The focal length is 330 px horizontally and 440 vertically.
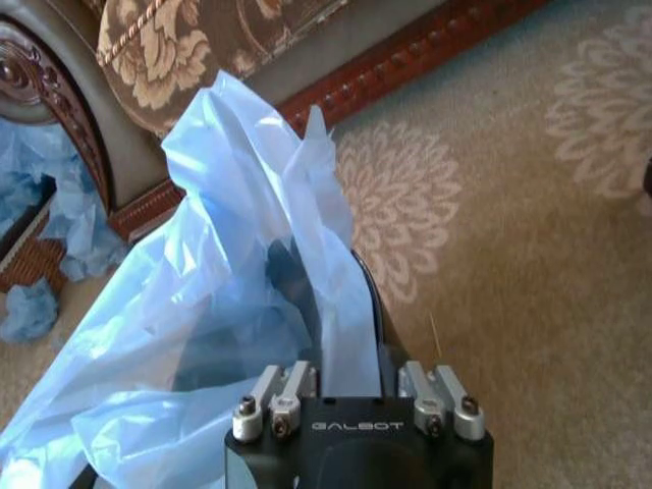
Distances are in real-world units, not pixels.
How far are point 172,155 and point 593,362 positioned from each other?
19.70 inches

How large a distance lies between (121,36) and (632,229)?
0.856m

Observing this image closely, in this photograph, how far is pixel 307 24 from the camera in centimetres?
58.6

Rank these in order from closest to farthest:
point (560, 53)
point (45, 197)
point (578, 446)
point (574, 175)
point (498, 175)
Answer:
point (578, 446)
point (574, 175)
point (498, 175)
point (560, 53)
point (45, 197)

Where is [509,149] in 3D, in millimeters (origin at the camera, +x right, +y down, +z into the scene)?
(334, -140, 610)

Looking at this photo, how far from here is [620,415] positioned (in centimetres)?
37.0

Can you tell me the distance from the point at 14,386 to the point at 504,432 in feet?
4.451

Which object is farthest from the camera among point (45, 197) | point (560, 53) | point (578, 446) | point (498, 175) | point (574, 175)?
point (45, 197)

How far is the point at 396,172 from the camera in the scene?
0.722 meters

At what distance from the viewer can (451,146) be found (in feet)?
2.236

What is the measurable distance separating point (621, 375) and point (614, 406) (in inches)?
1.22

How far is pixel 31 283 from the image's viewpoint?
1.148 meters

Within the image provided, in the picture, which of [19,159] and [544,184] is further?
[19,159]

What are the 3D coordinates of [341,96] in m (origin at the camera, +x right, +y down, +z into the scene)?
(0.028, -0.256, 0.734)

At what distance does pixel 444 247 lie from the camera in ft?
1.894

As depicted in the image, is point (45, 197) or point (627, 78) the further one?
point (45, 197)

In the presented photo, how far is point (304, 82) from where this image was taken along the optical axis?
2.390ft

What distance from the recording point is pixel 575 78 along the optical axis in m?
0.614

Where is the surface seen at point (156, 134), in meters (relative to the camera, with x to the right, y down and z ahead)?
(-0.411, -0.205, 0.784)

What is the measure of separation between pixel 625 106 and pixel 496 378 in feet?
1.351

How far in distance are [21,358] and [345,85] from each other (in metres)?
1.250

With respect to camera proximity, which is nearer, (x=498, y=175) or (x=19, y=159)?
(x=498, y=175)

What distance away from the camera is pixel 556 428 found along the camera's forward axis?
0.390 m
